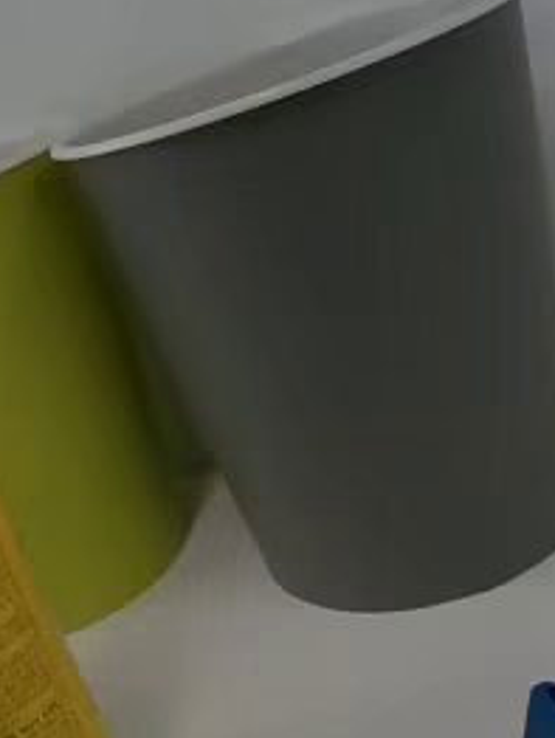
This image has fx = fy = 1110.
Seen from the camera, the light green bin seen at <29, 350> lies at a depth of fifty centimetres.
The distance from the camera to pixel <508, 522> is forty-eight centimetres.
Taking pixel <212, 311> as the reference, pixel <80, 505> is farther away by nine centimetres.
Pixel <300, 438> is at a depth of forty-six centimetres.
Out of pixel <4, 714> and pixel <336, 564>, the one further from the camera is pixel <336, 564>.
The z-distance from the camera to pixel <176, 615> is fifty-four centimetres.
